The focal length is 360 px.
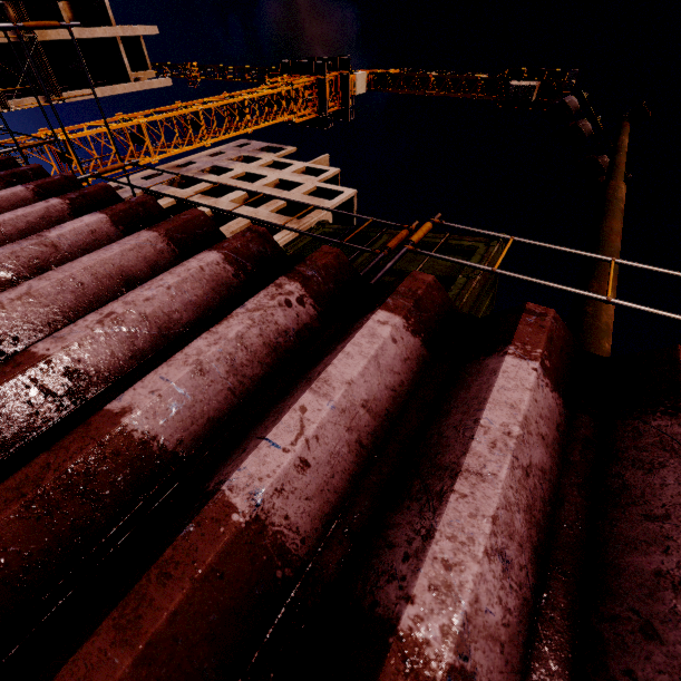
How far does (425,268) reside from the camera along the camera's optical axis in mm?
3652

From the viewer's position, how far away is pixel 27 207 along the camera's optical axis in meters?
2.30

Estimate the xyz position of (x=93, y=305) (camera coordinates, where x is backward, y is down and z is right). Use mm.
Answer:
(-1702, -168, -1196)

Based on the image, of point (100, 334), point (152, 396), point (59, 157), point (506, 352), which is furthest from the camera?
point (59, 157)

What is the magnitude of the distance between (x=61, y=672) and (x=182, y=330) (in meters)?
1.15

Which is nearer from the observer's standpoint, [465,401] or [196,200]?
[465,401]

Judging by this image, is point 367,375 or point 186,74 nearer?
point 367,375

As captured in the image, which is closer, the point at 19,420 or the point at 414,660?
the point at 414,660

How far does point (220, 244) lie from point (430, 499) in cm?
159

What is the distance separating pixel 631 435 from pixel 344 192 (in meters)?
30.1

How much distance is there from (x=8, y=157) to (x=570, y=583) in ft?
15.8

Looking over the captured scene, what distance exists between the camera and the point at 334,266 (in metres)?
1.77

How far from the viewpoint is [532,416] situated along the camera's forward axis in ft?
3.57

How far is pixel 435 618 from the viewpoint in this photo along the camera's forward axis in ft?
2.31

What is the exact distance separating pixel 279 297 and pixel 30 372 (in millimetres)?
921

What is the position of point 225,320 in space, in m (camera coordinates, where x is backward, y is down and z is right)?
(-1.41, -0.08, -0.46)

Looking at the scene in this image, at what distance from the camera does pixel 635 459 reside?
3.40ft

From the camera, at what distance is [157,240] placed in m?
1.99

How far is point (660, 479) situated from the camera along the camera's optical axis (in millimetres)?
957

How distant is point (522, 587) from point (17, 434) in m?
1.54

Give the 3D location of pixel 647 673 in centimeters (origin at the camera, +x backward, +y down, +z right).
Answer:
(-69, 64, 59)

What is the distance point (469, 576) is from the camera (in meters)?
0.76

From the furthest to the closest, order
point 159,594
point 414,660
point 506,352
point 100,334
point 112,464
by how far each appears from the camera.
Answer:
point 100,334 > point 506,352 > point 112,464 > point 159,594 > point 414,660
